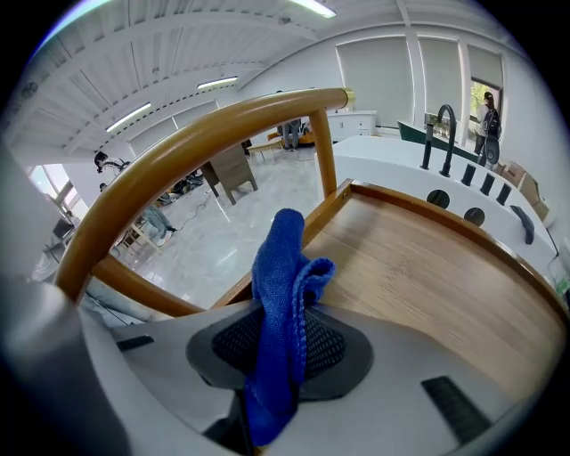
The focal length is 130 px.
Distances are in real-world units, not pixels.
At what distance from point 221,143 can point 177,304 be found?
13.6 centimetres

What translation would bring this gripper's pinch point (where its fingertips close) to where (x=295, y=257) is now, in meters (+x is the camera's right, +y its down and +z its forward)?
(0.017, -0.035, 0.002)

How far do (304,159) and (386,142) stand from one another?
1948 mm

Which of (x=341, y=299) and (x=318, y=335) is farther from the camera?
(x=341, y=299)

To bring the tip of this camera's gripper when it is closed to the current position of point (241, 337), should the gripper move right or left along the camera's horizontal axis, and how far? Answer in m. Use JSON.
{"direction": "left", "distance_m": 0.018}

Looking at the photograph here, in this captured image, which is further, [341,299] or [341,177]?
[341,177]

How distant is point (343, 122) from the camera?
7.234 feet

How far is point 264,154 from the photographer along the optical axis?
3324mm

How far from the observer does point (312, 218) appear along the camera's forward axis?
153mm

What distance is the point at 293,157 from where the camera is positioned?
2.750 meters

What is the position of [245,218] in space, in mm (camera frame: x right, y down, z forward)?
(-418, -187, 1453)

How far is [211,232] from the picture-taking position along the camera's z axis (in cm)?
145.6

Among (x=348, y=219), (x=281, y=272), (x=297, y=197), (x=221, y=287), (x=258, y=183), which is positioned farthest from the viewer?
(x=258, y=183)

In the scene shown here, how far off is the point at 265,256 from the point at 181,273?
1470 millimetres

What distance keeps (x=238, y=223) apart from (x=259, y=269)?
141.8 cm

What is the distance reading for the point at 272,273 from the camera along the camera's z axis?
3.90 inches

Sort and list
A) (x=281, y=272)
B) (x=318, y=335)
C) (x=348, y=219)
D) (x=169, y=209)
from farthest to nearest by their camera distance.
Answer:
(x=169, y=209) > (x=348, y=219) > (x=281, y=272) > (x=318, y=335)

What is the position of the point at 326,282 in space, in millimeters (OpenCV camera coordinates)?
(34, 37, 101)

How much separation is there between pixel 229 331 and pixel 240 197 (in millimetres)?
2010

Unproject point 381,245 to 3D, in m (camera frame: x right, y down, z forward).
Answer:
(0.099, 0.010, 0.119)

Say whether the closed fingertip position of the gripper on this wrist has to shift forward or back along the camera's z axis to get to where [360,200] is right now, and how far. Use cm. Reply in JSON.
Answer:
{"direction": "forward", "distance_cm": 6.0}

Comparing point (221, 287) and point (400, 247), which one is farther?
point (221, 287)

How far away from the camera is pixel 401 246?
110 millimetres

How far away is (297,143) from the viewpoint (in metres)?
3.078

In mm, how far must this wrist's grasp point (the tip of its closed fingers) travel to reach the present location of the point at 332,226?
103

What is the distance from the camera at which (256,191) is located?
1897 millimetres

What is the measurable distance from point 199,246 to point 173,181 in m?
1.526
